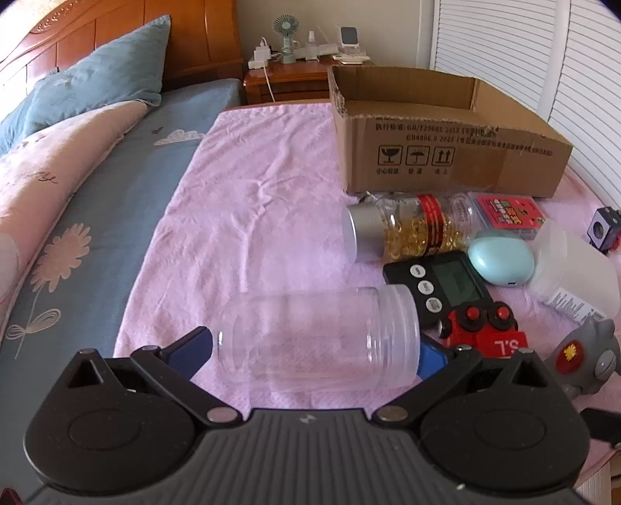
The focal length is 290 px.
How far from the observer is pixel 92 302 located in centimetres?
28.9

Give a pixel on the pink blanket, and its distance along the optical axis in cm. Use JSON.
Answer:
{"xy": [248, 186], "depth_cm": 27.3}

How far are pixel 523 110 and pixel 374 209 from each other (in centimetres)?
29.4

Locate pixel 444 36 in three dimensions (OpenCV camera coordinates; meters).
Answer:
(0.576, -0.951, 0.846)

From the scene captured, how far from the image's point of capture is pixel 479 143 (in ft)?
0.662

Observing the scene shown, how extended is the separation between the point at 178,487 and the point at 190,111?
0.852 m

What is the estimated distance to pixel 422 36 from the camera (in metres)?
0.941

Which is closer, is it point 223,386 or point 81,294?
point 223,386

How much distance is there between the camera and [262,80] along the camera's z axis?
783mm

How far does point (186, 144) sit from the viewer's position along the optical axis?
0.550 metres

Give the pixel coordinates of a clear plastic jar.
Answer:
[322, 338]

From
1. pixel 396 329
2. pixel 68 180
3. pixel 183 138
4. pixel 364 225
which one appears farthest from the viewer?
pixel 183 138

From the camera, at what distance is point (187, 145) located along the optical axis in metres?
0.543

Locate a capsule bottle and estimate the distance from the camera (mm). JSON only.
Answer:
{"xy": [404, 228], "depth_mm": 175}

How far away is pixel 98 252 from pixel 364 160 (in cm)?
38.1

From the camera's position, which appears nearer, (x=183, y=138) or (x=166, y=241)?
(x=166, y=241)

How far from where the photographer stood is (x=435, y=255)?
7.64 inches

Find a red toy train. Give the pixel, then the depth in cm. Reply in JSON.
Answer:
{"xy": [483, 330], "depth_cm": 13.6}

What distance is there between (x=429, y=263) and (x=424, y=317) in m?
0.046

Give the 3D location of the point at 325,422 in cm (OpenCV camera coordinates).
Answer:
(0.4, 3.6, 5.7)

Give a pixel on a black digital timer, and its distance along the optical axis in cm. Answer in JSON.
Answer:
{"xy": [438, 280], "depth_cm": 18.1}

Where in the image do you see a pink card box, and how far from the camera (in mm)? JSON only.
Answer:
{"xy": [509, 213], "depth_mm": 219}

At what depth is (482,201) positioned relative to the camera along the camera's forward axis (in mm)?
230
